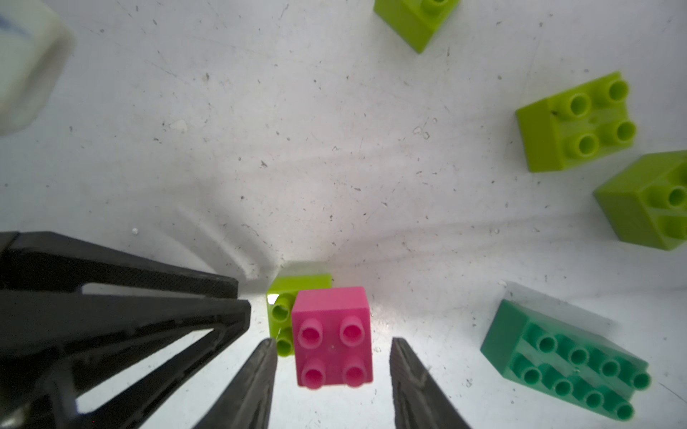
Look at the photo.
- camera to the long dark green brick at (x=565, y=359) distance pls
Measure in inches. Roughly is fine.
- 4 inches
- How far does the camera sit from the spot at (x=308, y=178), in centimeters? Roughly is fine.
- 13 centimeters
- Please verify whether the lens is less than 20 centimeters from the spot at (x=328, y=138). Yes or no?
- yes
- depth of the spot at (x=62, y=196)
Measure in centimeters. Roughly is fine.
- 13 centimeters
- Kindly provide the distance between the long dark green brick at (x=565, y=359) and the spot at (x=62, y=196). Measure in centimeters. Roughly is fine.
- 26 centimeters
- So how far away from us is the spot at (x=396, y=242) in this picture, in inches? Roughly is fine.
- 5 inches
